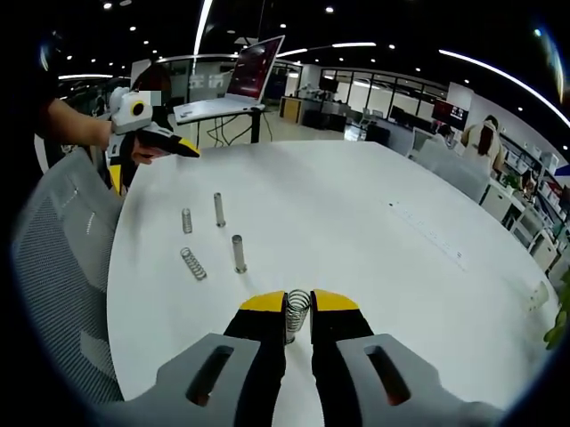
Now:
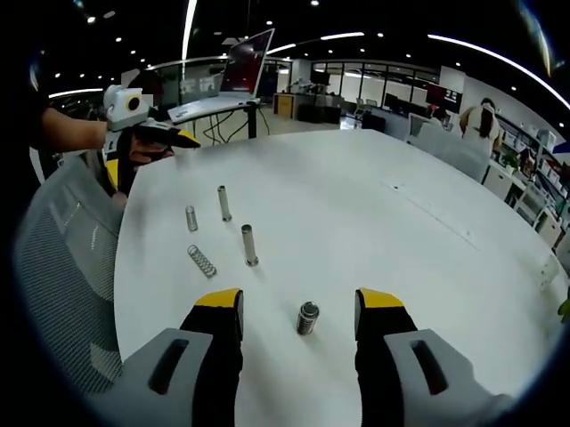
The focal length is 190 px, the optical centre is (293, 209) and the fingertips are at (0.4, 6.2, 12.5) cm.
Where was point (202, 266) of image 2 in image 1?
[194, 269]
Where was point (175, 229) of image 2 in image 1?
[170, 229]
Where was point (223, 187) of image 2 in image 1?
[220, 194]
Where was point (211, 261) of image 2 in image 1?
[202, 265]
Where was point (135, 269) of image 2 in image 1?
[130, 266]
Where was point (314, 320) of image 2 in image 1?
[295, 332]
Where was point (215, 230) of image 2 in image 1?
[208, 235]
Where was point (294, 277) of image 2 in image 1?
[279, 287]
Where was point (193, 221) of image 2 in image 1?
[188, 223]
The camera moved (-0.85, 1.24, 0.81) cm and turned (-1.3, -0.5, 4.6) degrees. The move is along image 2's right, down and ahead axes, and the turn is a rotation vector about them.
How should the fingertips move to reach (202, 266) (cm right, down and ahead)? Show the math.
Same point in image 1: (194, 269)
Lens distortion: too large to triangulate
Depth by eye ≈ 20.6 cm
Right of the camera ≈ -11.1 cm
Down from the camera ≈ 7.0 cm
Offset = (right, down, depth) − fingertips = (-11.1, 7.0, 20.6) − (0.4, 6.2, 12.5) = (-11.5, 0.8, 8.1) cm
Between the fingers? no
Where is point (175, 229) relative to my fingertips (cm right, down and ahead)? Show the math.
Same point in image 1: (170, 229)
Lens distortion: too large to triangulate
Depth by eye ≈ 26.1 cm
Right of the camera ≈ -19.1 cm
Down from the camera ≈ 3.1 cm
Offset = (right, down, depth) − fingertips = (-19.1, 3.1, 26.1) − (0.4, 6.2, 12.5) = (-19.5, -3.1, 13.6) cm
Between the fingers? no
